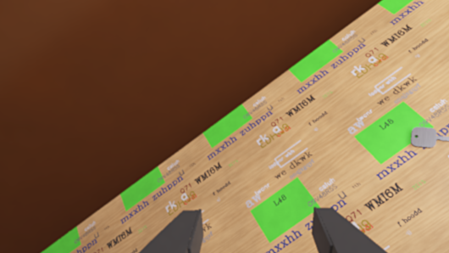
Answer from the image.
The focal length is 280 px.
The side of the gripper that the key seen at <429, 137> is on is the right.
To touch pixel <448, 40>, the robot must shift its gripper 27cm to the right, 8cm up and 30cm forward.
To point straight at pixel <307, 61>, the robot's hand shifts in its camera picture up.
For the fingers to line up with pixel <307, 61>, the hand should shift 9cm to the right.
The distance from the camera to the key seen at <429, 137> is 34cm.
